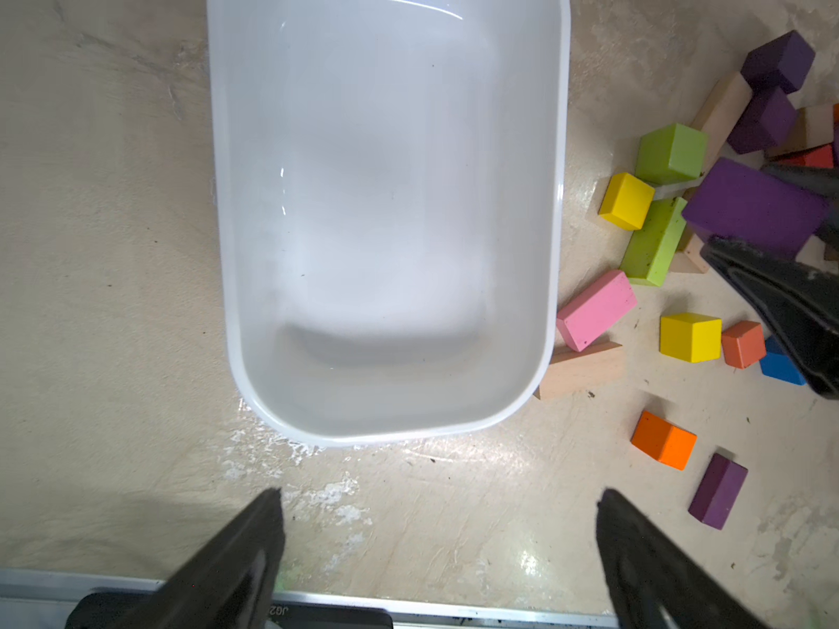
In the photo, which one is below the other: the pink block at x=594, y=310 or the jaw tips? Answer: the jaw tips
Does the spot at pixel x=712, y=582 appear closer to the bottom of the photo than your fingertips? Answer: yes
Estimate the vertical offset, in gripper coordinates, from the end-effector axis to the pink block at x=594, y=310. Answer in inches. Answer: 1.2 down
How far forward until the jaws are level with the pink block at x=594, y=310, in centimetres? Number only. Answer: 16.6
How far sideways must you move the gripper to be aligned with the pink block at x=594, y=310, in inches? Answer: 4.4 right
